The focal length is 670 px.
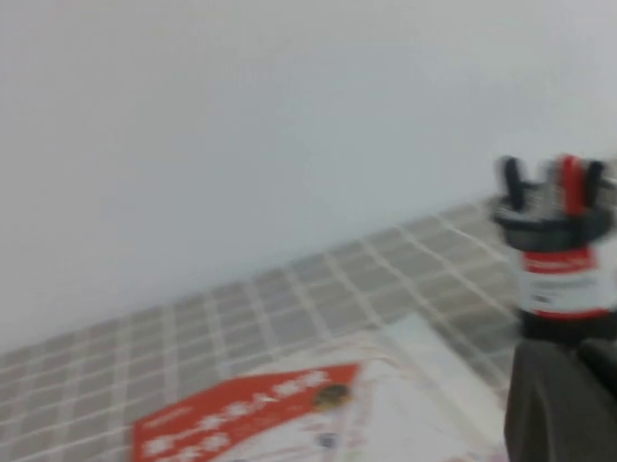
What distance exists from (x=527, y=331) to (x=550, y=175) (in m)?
0.120

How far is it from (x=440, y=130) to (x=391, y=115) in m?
0.064

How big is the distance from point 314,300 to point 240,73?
0.254 metres

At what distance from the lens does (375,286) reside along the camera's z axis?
2.198 ft

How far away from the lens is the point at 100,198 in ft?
2.394

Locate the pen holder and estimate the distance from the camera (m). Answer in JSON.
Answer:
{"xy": [561, 252], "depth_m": 0.459}

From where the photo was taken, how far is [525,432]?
105 mm

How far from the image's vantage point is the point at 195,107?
0.719m

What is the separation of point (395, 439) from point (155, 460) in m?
0.148

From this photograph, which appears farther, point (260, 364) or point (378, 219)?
point (378, 219)

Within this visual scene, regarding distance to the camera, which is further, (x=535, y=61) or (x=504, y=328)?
(x=535, y=61)

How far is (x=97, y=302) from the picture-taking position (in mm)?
768

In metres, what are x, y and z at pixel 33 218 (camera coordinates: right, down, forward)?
(-0.294, -0.013, 0.721)

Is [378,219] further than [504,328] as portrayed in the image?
Yes

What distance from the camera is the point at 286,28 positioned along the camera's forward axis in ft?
2.342

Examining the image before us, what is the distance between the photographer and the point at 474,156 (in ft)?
2.665

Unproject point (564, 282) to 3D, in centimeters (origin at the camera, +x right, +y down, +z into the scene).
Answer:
(17.8, 3.6, 46.8)

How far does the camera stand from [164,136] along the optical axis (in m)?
0.722
